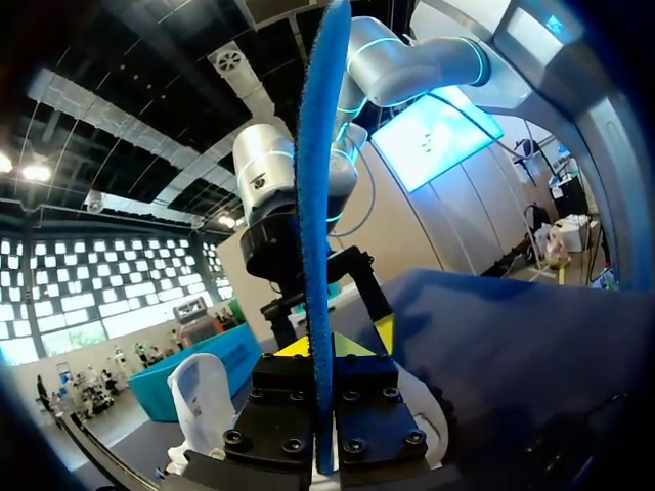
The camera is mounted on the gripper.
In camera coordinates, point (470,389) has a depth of 0.5 ft.
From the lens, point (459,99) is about 3.8 ft away.
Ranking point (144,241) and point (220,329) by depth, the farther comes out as point (144,241).
